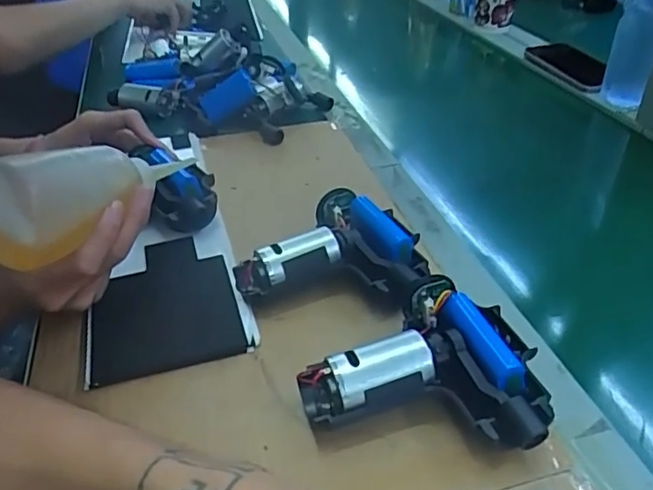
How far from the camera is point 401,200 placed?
1.741 ft

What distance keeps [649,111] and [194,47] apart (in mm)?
600

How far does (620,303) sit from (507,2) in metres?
0.662

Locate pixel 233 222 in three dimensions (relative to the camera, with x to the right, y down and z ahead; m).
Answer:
(-0.099, -0.024, 0.601)

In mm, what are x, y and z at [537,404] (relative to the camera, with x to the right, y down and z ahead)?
(116, 88, 304)

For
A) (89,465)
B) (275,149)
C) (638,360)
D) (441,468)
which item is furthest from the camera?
(638,360)

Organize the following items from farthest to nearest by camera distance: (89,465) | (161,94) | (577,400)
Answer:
(161,94) > (577,400) > (89,465)

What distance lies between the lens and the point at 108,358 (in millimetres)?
370

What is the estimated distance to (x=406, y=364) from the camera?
1.051 ft

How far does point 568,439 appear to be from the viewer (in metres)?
0.318

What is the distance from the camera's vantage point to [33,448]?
0.252 metres

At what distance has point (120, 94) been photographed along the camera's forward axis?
70.8 centimetres

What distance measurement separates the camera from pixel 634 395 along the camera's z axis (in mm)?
1377

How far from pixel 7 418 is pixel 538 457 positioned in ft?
0.904

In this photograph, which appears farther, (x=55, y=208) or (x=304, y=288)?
(x=304, y=288)

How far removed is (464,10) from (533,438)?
0.932m

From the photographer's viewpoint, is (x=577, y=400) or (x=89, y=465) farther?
(x=577, y=400)

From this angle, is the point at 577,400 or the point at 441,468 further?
the point at 577,400

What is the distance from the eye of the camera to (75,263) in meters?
0.337

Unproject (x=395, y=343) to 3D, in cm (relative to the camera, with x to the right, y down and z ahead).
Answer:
(4.1, 5.8, 32.7)

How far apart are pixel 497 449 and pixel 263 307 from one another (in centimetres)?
18.2

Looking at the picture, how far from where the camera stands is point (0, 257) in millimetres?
336

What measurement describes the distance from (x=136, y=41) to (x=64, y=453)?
2.821ft
